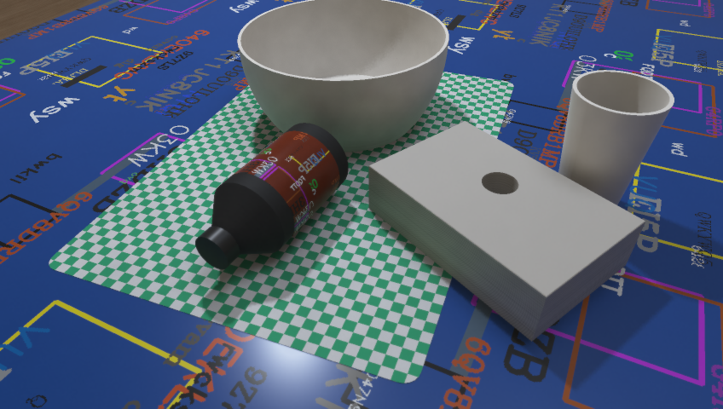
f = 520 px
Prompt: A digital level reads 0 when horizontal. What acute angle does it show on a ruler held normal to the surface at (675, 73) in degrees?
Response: 90

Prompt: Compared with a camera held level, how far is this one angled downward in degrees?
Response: 40

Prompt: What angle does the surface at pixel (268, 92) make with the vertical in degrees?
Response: 7

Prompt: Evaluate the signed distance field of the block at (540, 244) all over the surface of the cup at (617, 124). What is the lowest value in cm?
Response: 1.1

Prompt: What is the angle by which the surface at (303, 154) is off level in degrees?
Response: 26

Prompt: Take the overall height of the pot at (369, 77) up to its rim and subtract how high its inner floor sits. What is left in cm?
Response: 8.5

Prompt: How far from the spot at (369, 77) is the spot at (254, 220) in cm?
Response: 16.6

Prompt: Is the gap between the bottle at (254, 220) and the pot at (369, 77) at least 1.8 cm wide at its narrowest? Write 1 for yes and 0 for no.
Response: 1

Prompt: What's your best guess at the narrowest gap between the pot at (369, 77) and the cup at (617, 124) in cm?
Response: 12.8

